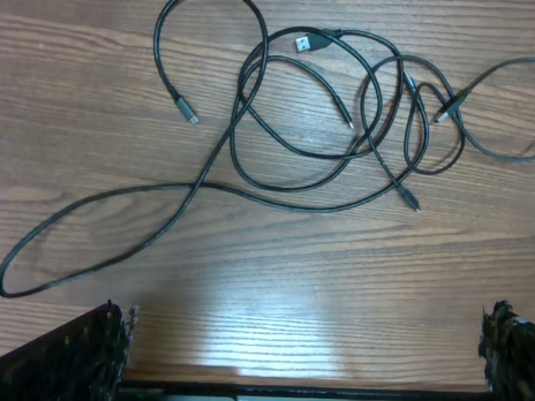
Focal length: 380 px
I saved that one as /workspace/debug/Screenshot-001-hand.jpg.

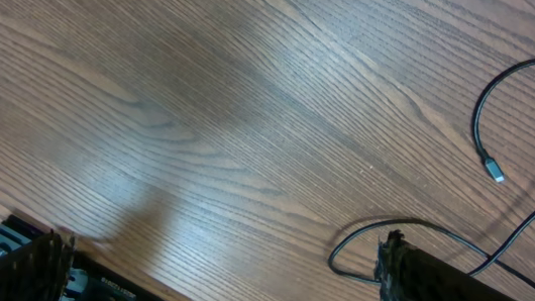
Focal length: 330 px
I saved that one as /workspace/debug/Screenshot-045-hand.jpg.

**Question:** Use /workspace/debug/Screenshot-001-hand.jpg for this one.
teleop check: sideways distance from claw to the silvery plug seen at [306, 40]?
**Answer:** Left: 0.2 inches.

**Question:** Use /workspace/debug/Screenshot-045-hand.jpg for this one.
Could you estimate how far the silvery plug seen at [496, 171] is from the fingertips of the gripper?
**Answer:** 15.1 inches.

